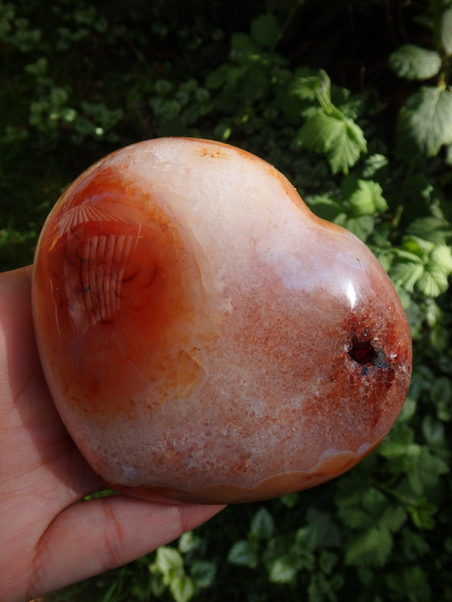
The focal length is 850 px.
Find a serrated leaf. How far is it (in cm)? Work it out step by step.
Pixel: (333, 139)
Opposite edges: (305, 122), (359, 155)
Size in pixels = √((359 − 305)² + (155 − 122)²) = 63 px
Real size ≈ 3.5 cm
Depth = focal length × real size ÷ size in pixels = 850 × 3.5 ÷ 63 = 47.2 cm
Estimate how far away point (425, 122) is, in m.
0.457
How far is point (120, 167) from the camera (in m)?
0.385
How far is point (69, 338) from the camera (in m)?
0.373
